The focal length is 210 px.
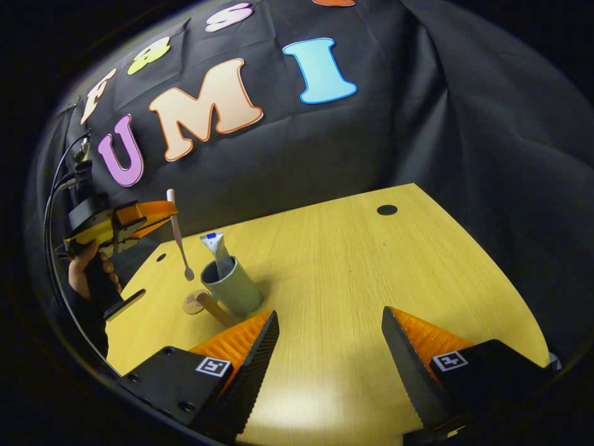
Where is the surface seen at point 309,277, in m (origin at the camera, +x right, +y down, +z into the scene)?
(0.022, 0.119, 0.378)

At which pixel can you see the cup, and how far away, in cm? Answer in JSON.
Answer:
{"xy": [233, 287], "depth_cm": 30.6}

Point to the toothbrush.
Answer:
(177, 235)

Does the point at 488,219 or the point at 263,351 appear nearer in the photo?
the point at 263,351

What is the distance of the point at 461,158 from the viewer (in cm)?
54.5

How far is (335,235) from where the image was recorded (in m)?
0.479

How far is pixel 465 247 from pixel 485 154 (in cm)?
48.8

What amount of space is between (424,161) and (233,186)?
66.3 centimetres

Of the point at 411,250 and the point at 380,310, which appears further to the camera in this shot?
the point at 411,250

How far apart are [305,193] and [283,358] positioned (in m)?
0.548

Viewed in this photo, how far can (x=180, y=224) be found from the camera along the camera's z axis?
723 mm

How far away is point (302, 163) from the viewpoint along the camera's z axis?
2.027 ft

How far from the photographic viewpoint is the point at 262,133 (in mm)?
573

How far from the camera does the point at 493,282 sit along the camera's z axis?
20.0 centimetres

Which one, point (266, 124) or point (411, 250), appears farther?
point (266, 124)

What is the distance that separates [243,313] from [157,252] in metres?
0.618

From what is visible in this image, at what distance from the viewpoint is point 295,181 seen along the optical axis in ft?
2.129

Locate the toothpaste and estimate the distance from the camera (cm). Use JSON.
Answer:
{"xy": [216, 248], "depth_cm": 32.1}

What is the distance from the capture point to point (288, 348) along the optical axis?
0.819ft

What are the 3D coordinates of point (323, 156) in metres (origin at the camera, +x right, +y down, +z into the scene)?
(0.078, -0.236, 0.602)

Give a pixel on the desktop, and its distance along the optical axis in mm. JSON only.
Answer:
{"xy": [367, 273], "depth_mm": 338}
